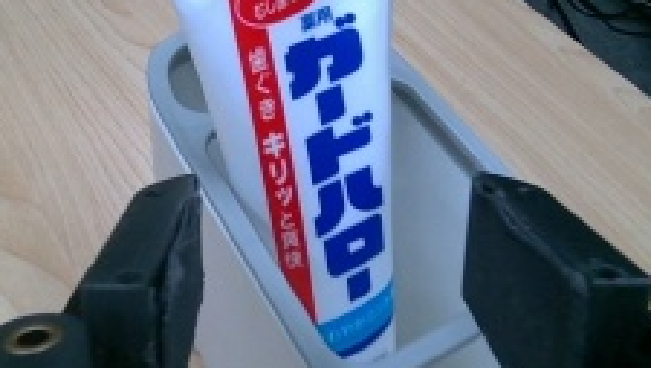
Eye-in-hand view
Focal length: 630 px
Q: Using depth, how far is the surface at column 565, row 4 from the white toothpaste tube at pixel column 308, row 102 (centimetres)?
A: 173.6
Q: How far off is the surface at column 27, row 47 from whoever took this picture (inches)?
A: 12.9
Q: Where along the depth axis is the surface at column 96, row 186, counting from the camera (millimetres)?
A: 282
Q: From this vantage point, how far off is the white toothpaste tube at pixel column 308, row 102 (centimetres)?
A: 14.4
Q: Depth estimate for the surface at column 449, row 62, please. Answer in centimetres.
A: 38.4
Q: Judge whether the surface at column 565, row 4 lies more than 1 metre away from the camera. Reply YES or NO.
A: YES
